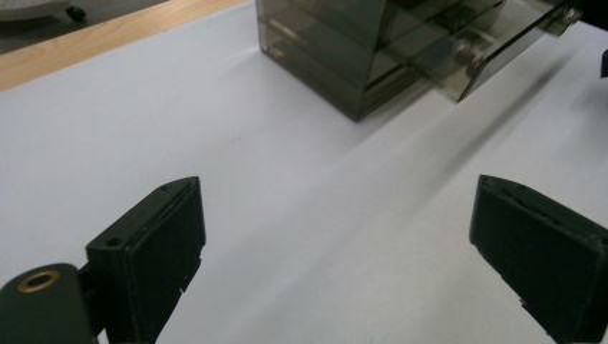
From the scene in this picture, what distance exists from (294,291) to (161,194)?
122 millimetres

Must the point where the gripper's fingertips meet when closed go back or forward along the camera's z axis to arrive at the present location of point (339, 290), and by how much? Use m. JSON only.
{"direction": "forward", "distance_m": 0.069}

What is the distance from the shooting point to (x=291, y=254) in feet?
0.633

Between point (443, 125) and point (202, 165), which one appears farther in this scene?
point (443, 125)

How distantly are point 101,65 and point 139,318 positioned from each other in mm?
306

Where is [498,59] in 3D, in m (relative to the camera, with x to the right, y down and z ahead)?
(0.110, -0.063, 0.173)

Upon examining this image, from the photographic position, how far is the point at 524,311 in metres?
0.179

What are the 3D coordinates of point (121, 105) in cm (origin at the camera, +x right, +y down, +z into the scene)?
(-15.4, -5.6, 26.1)

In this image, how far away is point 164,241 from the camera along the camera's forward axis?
71 millimetres

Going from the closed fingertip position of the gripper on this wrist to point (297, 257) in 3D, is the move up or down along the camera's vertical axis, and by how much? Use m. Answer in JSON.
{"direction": "down", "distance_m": 0.046}

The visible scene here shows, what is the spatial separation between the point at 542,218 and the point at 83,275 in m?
0.098

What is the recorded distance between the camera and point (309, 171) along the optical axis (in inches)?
9.09

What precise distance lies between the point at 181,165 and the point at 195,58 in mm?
131

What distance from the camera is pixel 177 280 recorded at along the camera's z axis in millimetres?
76

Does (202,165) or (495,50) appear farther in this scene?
(202,165)

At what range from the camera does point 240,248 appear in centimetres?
19.4

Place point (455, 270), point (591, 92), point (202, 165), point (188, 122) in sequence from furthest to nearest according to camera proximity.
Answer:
point (591, 92)
point (188, 122)
point (202, 165)
point (455, 270)

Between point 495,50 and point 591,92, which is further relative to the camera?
point 591,92

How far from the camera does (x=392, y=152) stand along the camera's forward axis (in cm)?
24.5

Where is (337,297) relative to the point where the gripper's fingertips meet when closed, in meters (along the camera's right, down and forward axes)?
(0.010, 0.066, 0.066)

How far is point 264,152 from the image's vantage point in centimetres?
23.9

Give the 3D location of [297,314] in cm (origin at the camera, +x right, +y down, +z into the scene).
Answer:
(-0.3, 8.0, 17.3)

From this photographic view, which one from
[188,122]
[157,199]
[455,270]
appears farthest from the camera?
[188,122]

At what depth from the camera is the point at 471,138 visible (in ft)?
0.847

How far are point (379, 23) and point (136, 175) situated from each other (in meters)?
0.193

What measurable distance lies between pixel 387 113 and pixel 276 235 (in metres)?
0.148

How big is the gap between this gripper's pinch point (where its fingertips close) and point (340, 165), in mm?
125
